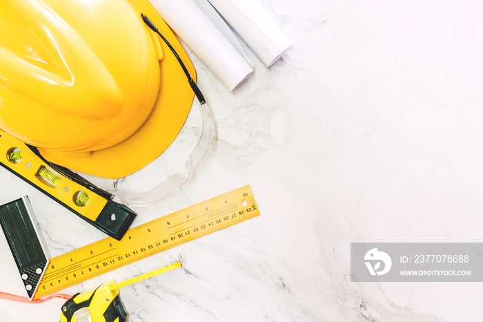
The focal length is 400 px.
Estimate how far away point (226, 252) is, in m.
0.49
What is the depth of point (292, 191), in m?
0.49
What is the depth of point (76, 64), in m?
0.35
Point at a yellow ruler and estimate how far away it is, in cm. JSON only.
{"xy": [148, 239], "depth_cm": 49.1}
